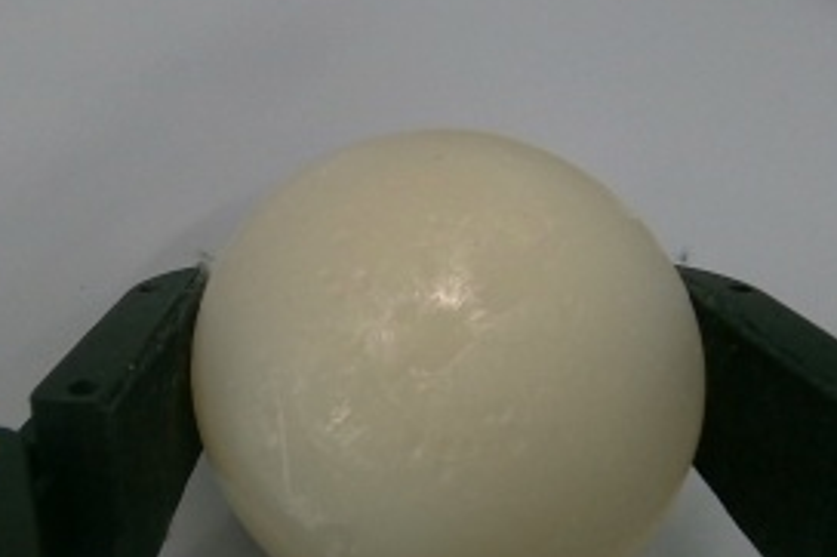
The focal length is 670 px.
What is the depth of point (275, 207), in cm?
8.5
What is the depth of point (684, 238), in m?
0.132
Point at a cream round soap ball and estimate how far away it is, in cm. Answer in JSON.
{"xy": [447, 376], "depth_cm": 6.9}
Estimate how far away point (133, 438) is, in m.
0.069
